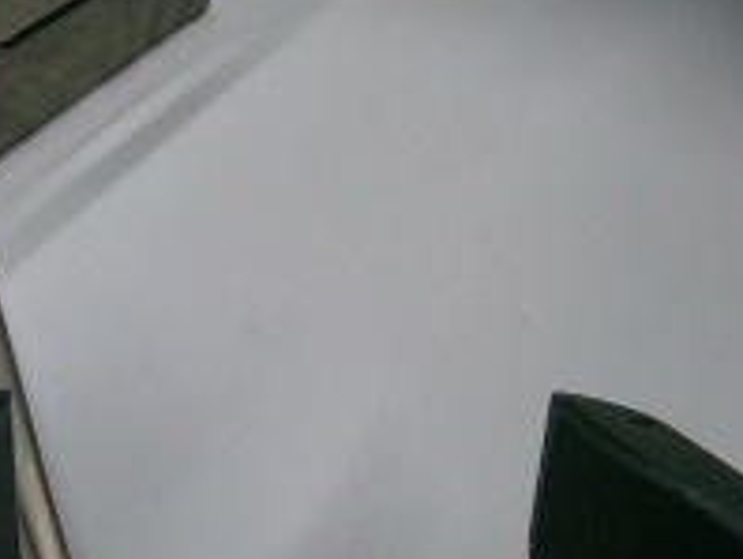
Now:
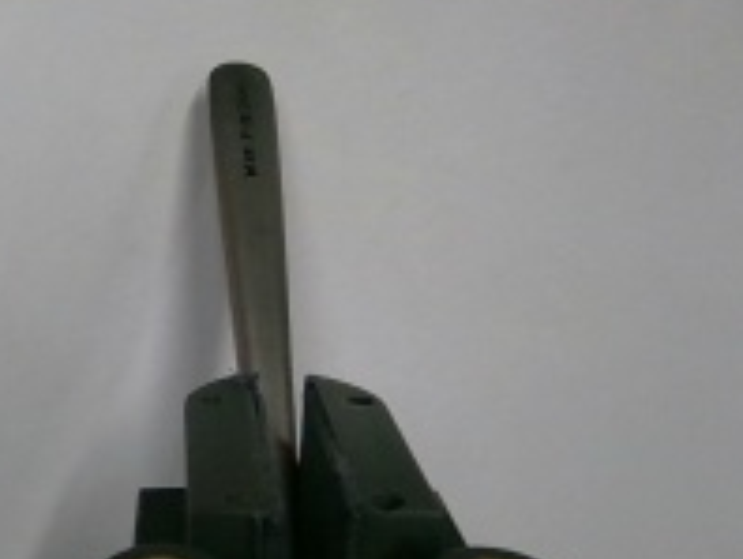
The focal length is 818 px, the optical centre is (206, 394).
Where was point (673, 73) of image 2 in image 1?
[731, 284]
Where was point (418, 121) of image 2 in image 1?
[499, 282]
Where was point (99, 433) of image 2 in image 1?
[196, 450]
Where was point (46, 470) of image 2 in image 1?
[149, 467]
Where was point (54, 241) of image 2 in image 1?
[193, 313]
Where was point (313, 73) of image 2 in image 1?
[420, 234]
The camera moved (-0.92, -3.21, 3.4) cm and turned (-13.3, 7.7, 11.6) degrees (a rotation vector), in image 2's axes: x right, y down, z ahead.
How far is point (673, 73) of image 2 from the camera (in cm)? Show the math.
In image 1: (731, 284)
Lens distortion: small
With the camera's turn undone = (731, 284) rotated by (13.3, -7.7, -11.6) degrees = (568, 2)
Shift in x = 568 - 673 = -105 px
Pixels from centre = 568 - 206 = 362 px
Depth = (focal length * move right - pixels from centre * move ahead) / shift = (818 * (-0.92) - 362 * 3.4) / (-105) = (-752.56 - 1230.8) / (-105) = -1983.36 / (-105) = 18.9 cm
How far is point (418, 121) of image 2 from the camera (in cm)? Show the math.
In image 1: (499, 282)
Lens distortion: small
With the camera's turn undone = (499, 282) rotated by (13.3, -7.7, -11.6) degrees = (347, 39)
Shift in y = 39 - 121 = -82 px
Pixels from centre = 39 - 394 = -355 px
Depth = (focal length * move down - pixels from centre * move ahead) / shift = (818 * (-3.21) - (-355) * 3.4) / (-82) = (-2625.78 - (-1207)) / (-82) = -1418.78 / (-82) = 17.3 cm
